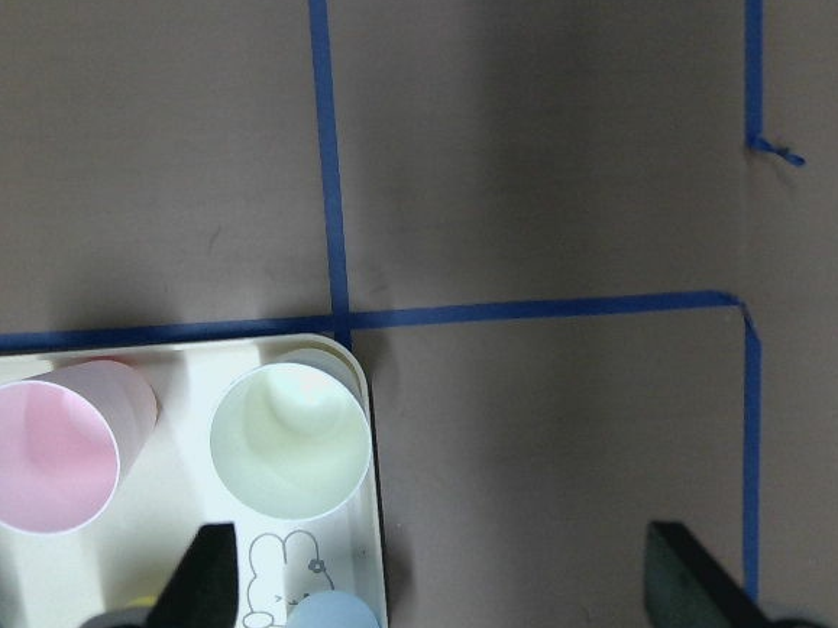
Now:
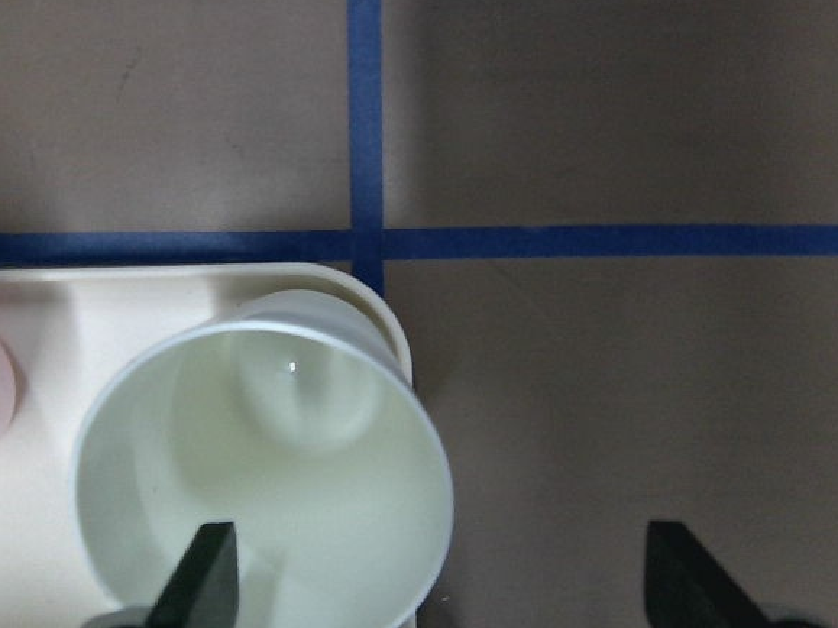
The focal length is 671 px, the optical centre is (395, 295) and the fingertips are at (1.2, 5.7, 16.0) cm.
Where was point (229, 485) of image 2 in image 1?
[273, 452]
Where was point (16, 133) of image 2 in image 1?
[157, 273]
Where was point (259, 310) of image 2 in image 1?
[284, 360]
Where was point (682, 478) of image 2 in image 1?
[528, 445]
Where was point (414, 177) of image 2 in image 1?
[364, 284]
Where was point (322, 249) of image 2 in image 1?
[317, 326]
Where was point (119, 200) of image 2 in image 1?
[209, 305]
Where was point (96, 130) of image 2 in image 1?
[197, 270]
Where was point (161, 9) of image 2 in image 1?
[229, 206]
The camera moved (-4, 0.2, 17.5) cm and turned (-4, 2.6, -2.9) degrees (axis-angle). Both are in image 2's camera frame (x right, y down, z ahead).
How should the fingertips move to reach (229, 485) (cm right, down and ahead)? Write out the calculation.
Same point in image 1: (273, 452)
Lens distortion: small
Corrected for the turn = (273, 452) rotated by (4, -2.6, 2.9) degrees = (237, 397)
Parallax in y = 397 - 485 = -88 px
Pixels from centre = 397 - 295 = 102 px
Depth = (focal length * move down - pixels from centre * move ahead) / parallax = (671 * 0.2 - 102 * 17.5) / (-88) = (134.2 - 1785) / (-88) = -1650.8 / (-88) = 18.8 cm
Right of the camera = (x - centre x) * depth / focal length = (229 - 395) * 18.8 / 671 = -4.7 cm
Down from the camera = (y - centre y) * depth / focal length = (485 - 295) * 18.8 / 671 = 5.3 cm
From the fingertips = (right, down, depth) - fingertips = (-4.7, 5.3, 18.8) - (1.2, 5.7, 16.0) = (-5.9, -0.4, 2.8) cm
Between the fingers? no
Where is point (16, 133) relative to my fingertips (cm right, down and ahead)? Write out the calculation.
Same point in image 1: (157, 273)
Lens distortion: small
Corrected for the turn = (157, 273) rotated by (4, -2.6, 2.9) degrees = (123, 212)
Parallax in x = 123 - 16 = 107 px
Pixels from centre = 123 - 395 = -272 px
Depth = (focal length * move right - pixels from centre * move ahead) / parallax = (671 * (-4) - (-272) * 17.5) / 107 = (-2684 - (-4760)) / 107 = 2076 / 107 = 19.4 cm
Right of the camera = (x - centre x) * depth / focal length = (16 - 395) * 19.4 / 671 = -11.0 cm
Down from the camera = (y - centre y) * depth / focal length = (133 - 295) * 19.4 / 671 = -4.7 cm
From the fingertips = (right, down, depth) - fingertips = (-11.0, -4.7, 19.4) - (1.2, 5.7, 16.0) = (-12.2, -10.4, 3.4) cm
Between the fingers? no
